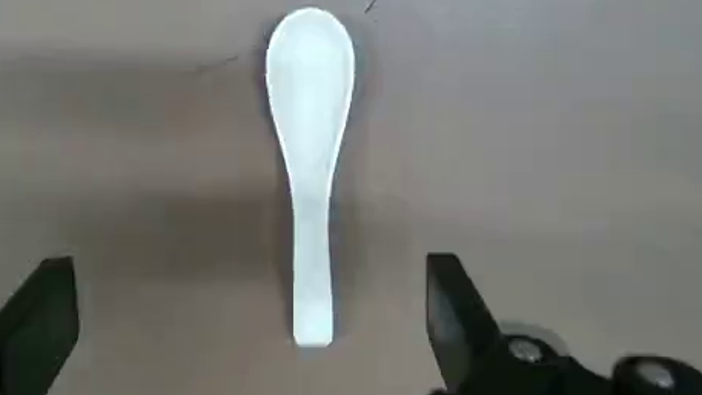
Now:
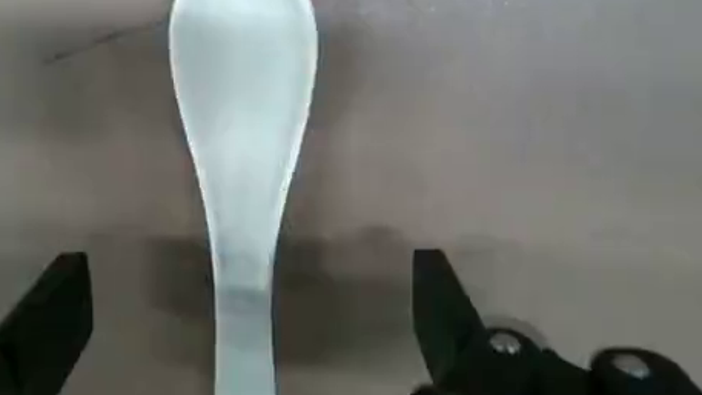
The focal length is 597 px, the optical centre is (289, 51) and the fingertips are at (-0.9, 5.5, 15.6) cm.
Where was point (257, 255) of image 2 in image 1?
[319, 199]
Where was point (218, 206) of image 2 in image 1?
[296, 173]
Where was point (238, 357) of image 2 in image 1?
[308, 264]
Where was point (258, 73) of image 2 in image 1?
[320, 87]
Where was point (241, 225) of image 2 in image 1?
[309, 181]
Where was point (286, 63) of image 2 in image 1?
[338, 85]
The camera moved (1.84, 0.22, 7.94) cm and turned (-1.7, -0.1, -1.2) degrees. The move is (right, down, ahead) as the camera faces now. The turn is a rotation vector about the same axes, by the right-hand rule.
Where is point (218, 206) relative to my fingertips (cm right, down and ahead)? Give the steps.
Same point in image 1: (296, 173)
Lens distortion: small
With the camera's turn undone = (296, 173) rotated by (1.7, 0.1, 1.2) degrees = (295, 155)
Shift in x = 295 - 218 = 77 px
Pixels from centre = 295 - 289 = 6 px
Depth = (focal length * move right - pixels from centre * move ahead) / shift = (597 * 1.84 - 6 * 7.94) / 77 = (1098.48 - 47.64) / 77 = 1050.84 / 77 = 13.6 cm
Right of the camera = (x - centre x) * depth / focal length = (218 - 289) * 13.6 / 597 = -1.6 cm
Down from the camera = (y - centre y) * depth / focal length = (206 - 51) * 13.6 / 597 = 3.5 cm
From the fingertips = (right, down, depth) - fingertips = (-1.6, 3.5, 13.6) - (-0.9, 5.5, 15.6) = (-0.7, -2.0, -2.0) cm
Between the fingers? no
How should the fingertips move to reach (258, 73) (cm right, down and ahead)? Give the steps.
Same point in image 1: (320, 87)
Lens distortion: small
With the camera's turn undone = (320, 87) rotated by (1.7, 0.1, 1.2) degrees = (320, 70)
Shift in x = 320 - 258 = 62 px
Pixels from centre = 320 - 289 = 31 px
Depth = (focal length * move right - pixels from centre * move ahead) / shift = (597 * 1.84 - 31 * 7.94) / 62 = (1098.48 - 246.14) / 62 = 852.34 / 62 = 13.7 cm
Right of the camera = (x - centre x) * depth / focal length = (258 - 289) * 13.7 / 597 = -0.7 cm
Down from the camera = (y - centre y) * depth / focal length = (73 - 51) * 13.7 / 597 = 0.5 cm
From the fingertips = (right, down, depth) - fingertips = (-0.7, 0.5, 13.7) - (-0.9, 5.5, 15.6) = (0.2, -5.0, -1.9) cm
Between the fingers? no
